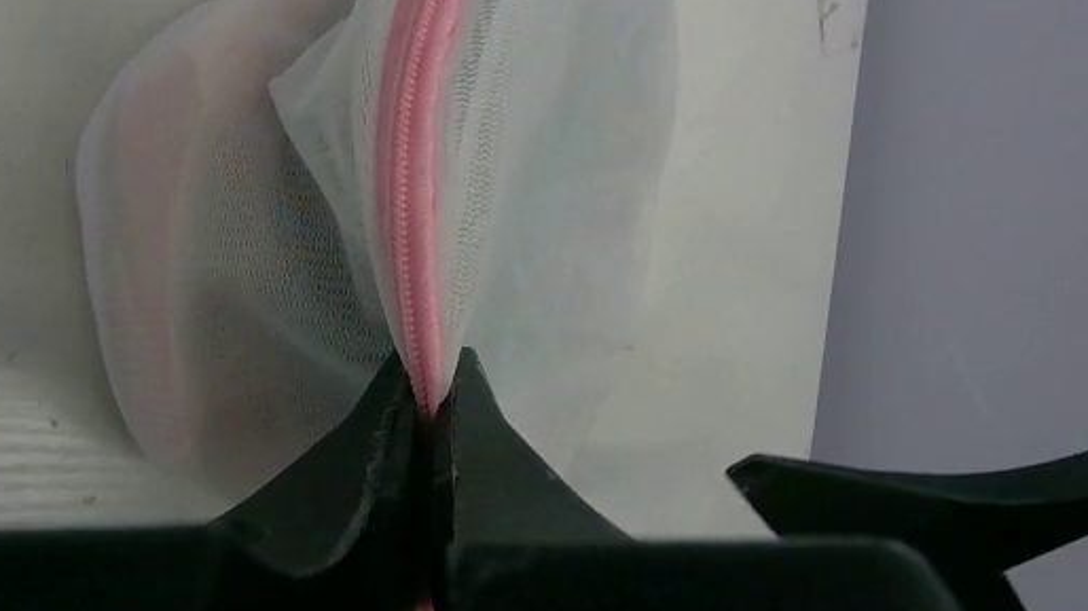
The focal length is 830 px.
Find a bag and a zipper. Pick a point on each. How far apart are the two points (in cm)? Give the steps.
Bag: at (390, 146), depth ~ 11.5 cm
Zipper: at (428, 9), depth ~ 12.1 cm
Gap across the image ~ 2.1 cm
Depth gap = 12.1 - 11.5 = 0.6 cm
Straight-line distance = sqrt(gap across the image**2 + depth gap**2) = sqrt(2.1**2 + 0.6**2) = 2.2 cm
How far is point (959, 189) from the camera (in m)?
0.658
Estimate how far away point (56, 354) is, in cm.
20.6
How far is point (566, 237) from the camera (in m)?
0.199
